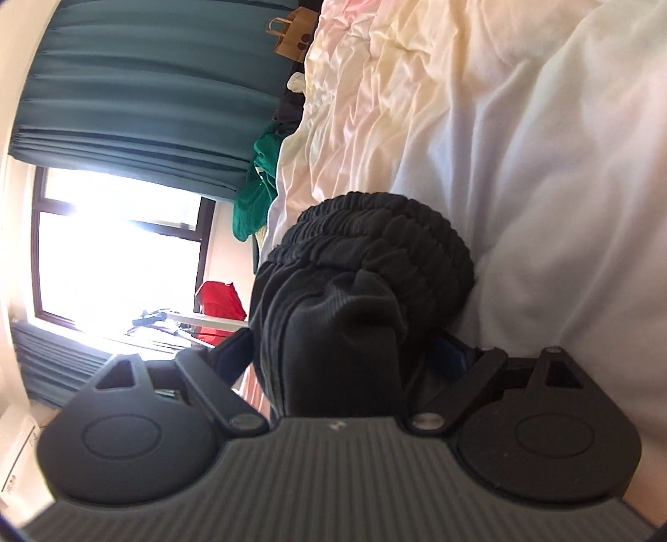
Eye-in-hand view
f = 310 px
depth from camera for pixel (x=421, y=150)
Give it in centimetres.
19.8
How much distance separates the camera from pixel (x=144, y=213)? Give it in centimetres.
164.2
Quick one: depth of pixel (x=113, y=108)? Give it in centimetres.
121.4
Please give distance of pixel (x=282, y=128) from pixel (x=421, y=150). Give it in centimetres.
117.8
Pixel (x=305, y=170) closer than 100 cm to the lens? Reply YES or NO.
YES.
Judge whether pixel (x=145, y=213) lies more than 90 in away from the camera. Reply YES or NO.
NO.
